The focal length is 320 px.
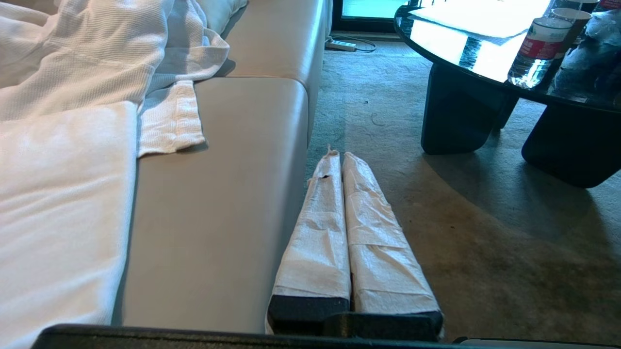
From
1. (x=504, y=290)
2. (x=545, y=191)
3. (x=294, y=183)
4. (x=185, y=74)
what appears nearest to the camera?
(x=294, y=183)

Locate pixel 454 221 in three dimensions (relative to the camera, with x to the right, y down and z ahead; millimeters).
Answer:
(440, 121, 946)

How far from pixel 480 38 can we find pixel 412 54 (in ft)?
3.41

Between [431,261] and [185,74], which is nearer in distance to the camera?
[185,74]

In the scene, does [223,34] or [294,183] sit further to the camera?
[223,34]

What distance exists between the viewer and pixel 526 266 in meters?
0.84

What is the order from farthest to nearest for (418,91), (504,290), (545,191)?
(418,91) > (545,191) > (504,290)

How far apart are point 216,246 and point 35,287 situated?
0.562 feet

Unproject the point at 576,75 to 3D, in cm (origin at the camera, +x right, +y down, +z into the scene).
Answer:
(60.8, -24.0, 70.8)

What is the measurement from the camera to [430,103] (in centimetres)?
102.6

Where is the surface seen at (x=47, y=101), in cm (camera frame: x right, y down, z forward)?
(-43.2, -13.3, 52.1)

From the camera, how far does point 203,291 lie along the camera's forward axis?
0.32 m

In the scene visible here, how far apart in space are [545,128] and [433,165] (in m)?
0.38

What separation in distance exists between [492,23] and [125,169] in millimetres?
1059

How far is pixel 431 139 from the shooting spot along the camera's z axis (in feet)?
3.70

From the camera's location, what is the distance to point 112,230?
0.36m

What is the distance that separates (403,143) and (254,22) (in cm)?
68.6

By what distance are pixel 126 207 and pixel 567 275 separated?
3.361 feet

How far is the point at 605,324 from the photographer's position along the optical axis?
73.3 centimetres

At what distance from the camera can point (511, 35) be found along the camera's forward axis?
869 mm

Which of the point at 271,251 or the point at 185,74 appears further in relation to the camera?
the point at 185,74

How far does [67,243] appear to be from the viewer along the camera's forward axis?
0.34m

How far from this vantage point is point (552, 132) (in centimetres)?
103.2
